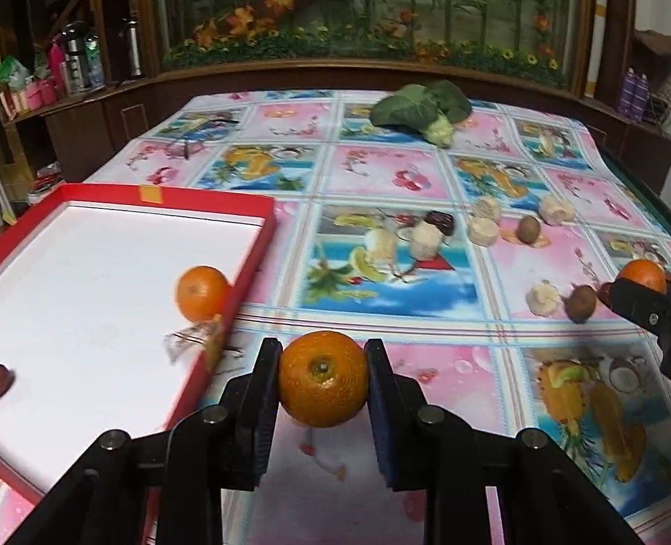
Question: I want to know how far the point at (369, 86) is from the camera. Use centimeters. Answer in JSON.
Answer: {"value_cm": 114.1}

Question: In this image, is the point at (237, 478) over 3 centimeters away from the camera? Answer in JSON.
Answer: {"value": true}

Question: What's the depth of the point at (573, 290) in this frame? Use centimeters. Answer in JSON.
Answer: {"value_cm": 21.3}

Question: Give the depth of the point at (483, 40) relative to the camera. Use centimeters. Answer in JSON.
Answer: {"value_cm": 106.5}

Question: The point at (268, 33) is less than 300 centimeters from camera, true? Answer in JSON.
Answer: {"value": true}

